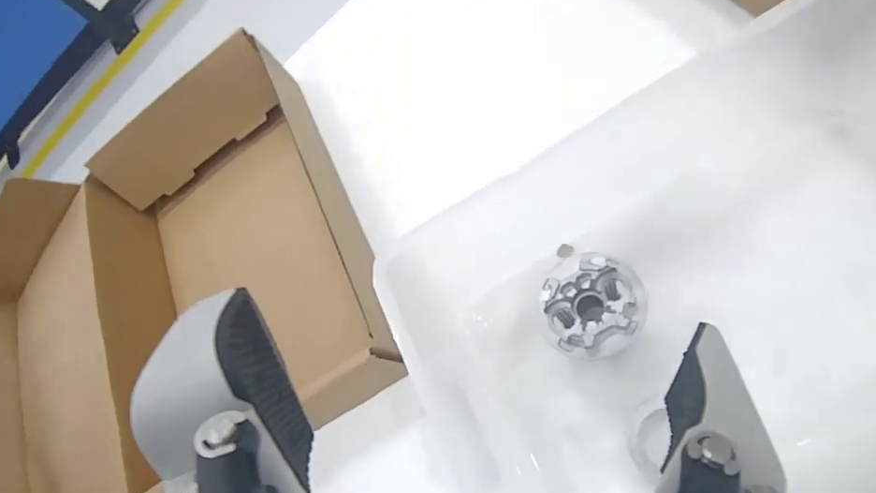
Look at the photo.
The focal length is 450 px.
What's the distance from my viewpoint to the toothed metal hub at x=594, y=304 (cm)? approx. 23.3 cm
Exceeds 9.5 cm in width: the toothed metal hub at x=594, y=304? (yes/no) no
